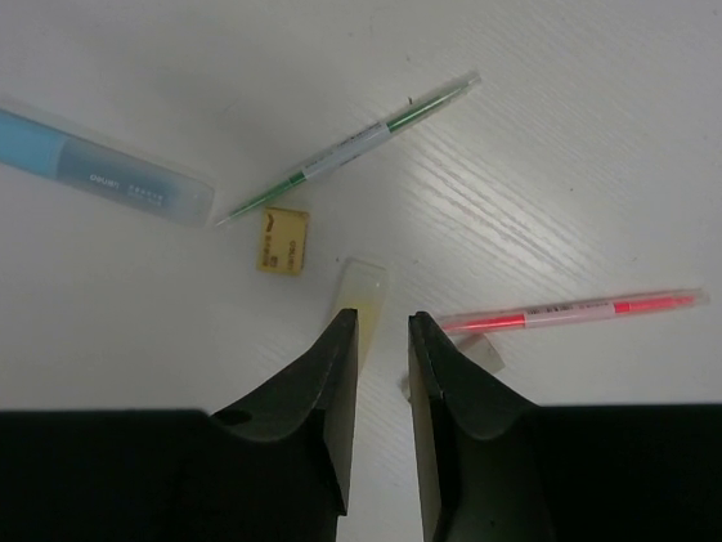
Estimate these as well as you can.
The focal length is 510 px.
**Question:** If a strip of tape covers one side edge of the picture far enough to hide the small yellow block at <283, 228> but not the thin pink pen at <581, 312>, which edge is it on: left or right?
**Answer:** left

**Question:** Which gripper side, right or left, should face the small yellow block at <283, 228> for a sideways push, as the camera sees it?
**Answer:** left

**Question:** Turn the picture a quarter turn counterclockwise: would the blue marker at <5, 138> be above or below the thin green pen at <375, 135>?
**Answer:** below

**Question:** To nudge the blue marker at <5, 138> with the gripper, which way should the gripper head, right or left, from the camera's view?
**Answer:** left

**Question:** Trimming the image upward from its lower edge, which of the thin green pen at <375, 135> or the small yellow block at <283, 228> is the first to be trimmed off?
**Answer:** the small yellow block

**Question:** If the gripper moved a little to the left in this view, would it get closer to the thin pink pen at <581, 312>?
**Answer:** no

